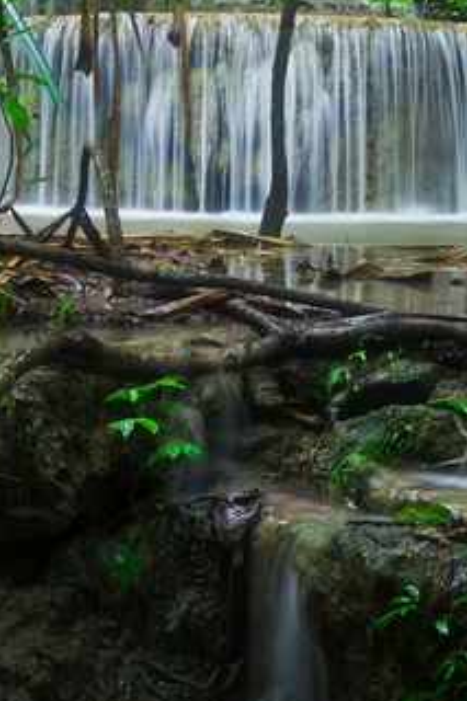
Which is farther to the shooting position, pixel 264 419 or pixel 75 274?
pixel 75 274

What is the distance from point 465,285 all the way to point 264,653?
3.45m

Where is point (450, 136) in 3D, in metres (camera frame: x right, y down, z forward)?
(2.37, -2.33, 13.52)

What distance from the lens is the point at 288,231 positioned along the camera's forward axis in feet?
35.9

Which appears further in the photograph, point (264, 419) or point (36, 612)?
point (264, 419)

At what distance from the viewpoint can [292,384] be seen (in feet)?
16.6

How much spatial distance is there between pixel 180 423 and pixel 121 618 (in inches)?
29.4

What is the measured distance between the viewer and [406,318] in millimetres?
5065

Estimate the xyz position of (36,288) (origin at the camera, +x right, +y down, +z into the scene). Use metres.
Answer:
(-0.94, -0.30, 5.91)

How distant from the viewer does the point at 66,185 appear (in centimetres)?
1279

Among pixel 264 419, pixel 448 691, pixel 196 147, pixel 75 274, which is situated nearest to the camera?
pixel 448 691

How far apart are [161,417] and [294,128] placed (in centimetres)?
897

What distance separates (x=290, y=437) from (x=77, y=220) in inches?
66.8

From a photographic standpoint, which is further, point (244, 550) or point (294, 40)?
point (294, 40)

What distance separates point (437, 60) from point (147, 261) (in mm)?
7296

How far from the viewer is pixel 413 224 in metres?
12.2

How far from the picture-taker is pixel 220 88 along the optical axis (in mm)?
12882

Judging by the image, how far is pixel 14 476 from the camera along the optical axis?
161 inches

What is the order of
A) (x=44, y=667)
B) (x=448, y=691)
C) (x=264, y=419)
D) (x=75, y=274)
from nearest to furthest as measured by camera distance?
(x=448, y=691) → (x=44, y=667) → (x=264, y=419) → (x=75, y=274)

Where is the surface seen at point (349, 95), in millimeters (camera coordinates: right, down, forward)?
(1231, -2699, 13136)

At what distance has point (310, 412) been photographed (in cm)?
502

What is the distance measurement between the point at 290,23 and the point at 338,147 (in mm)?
4287

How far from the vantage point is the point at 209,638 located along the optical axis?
13.8 ft
